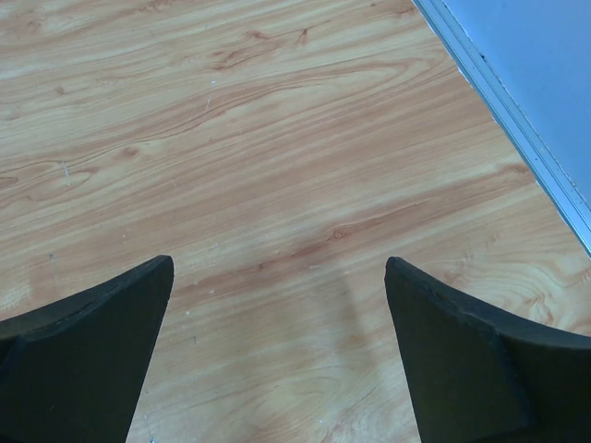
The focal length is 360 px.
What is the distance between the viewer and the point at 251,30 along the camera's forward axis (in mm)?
298

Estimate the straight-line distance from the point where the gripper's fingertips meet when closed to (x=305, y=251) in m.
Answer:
0.085

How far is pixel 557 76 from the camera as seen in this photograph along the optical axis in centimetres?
27.8

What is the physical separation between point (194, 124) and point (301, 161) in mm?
85

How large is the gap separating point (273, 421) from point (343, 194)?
0.146 metres

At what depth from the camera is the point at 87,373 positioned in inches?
3.51

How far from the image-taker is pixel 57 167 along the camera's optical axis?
0.254 m

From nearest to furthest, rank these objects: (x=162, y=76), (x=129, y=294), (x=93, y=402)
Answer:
(x=93, y=402) → (x=129, y=294) → (x=162, y=76)

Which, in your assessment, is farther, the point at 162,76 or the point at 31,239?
the point at 162,76

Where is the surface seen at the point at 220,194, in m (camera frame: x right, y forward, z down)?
(-0.050, 0.247, -0.017)

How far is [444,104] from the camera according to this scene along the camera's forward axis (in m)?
0.273

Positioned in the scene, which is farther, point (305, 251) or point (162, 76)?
point (162, 76)

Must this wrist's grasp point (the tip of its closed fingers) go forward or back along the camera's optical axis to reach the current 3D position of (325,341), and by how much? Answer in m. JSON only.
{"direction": "forward", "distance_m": 0.065}

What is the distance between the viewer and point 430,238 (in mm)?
236

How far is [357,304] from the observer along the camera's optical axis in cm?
22.2

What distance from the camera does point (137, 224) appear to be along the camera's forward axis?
0.239 meters

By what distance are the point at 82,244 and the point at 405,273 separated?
0.684ft

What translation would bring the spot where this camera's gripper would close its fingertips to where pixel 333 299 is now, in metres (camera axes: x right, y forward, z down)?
(0.032, 0.074, 0.030)

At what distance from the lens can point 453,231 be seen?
23.8 cm

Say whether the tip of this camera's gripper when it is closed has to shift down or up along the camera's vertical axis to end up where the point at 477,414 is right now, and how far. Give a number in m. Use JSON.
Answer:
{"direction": "down", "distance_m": 0.023}

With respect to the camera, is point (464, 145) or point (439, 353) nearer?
point (439, 353)

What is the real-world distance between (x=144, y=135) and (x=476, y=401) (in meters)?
0.259

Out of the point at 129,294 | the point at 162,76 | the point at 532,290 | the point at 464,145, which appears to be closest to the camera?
the point at 129,294

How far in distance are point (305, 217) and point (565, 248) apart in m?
0.173

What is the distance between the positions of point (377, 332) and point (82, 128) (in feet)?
0.828

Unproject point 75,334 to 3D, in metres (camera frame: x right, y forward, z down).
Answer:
(-0.051, 0.084, 0.027)

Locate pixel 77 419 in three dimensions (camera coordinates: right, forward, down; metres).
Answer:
(-0.052, 0.086, 0.048)
